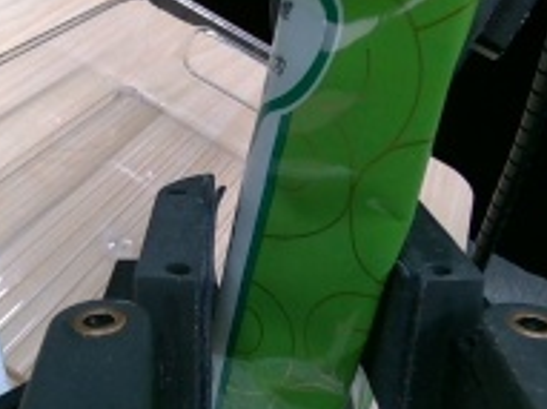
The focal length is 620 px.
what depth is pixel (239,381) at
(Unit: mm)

Approximately 89 millimetres.

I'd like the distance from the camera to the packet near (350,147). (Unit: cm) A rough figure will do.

Approximately 8 centimetres.

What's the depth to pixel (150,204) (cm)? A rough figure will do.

Approximately 35 centimetres.

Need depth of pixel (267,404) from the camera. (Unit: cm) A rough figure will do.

Approximately 9 centimetres.

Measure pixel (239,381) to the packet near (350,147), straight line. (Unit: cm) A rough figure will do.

Approximately 4 centimetres.

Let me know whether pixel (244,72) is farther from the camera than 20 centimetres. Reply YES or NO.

YES.

